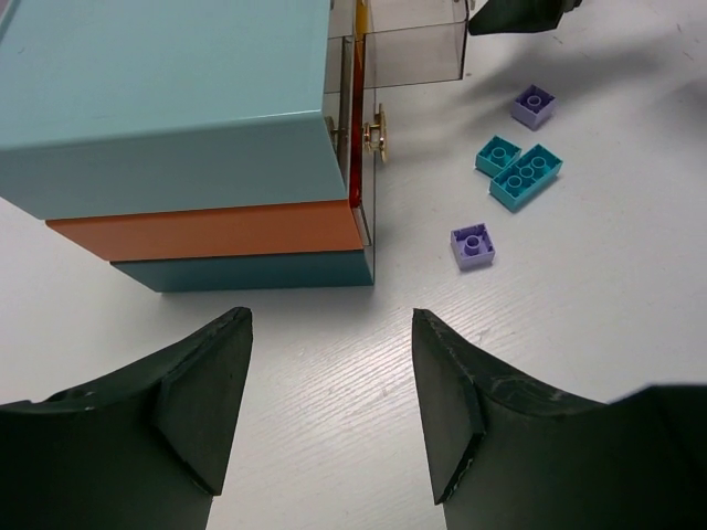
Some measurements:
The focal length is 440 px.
Horizontal side of the teal lego located at (524, 179) where the fingertips appear: left
Vertical direction in the photo, the lavender lego located at (472, 245) to the darker purple lego located at (534, 107): up.
To line up with the gripper, the lavender lego located at (472, 245) should be shifted sideways, as seen in the image, to the left.
